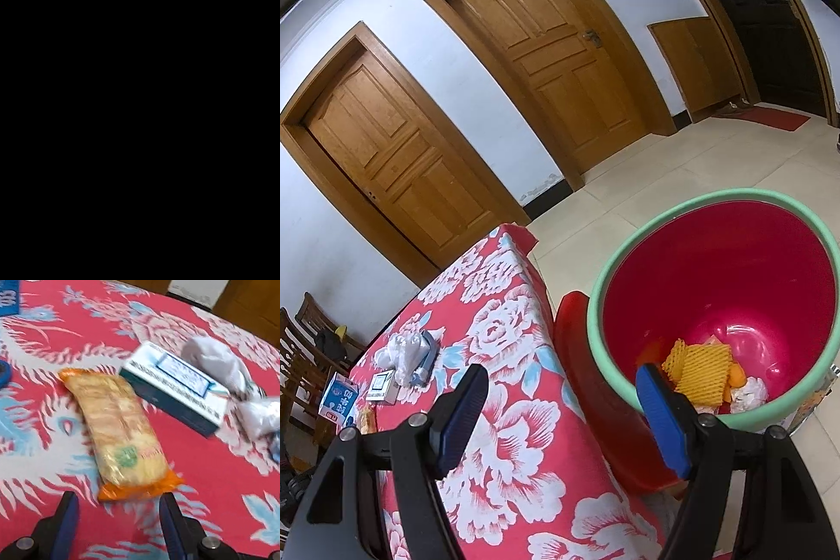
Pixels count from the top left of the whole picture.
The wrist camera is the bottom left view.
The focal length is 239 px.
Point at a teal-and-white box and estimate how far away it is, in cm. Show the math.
Location: (175, 389)
Opposite edges: (129, 358), (223, 416)
Size in the image = √((223 - 129)² + (416 - 358)²) = 110 px
Actual size ≈ 8.8 cm
Distance = focal length × actual size / size in the image = 239 × 8.8 / 110 = 19.1 cm
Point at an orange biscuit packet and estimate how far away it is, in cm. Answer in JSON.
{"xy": [121, 432], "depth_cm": 14.3}
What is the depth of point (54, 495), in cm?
13.3
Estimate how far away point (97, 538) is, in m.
0.126
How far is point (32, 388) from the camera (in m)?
0.168
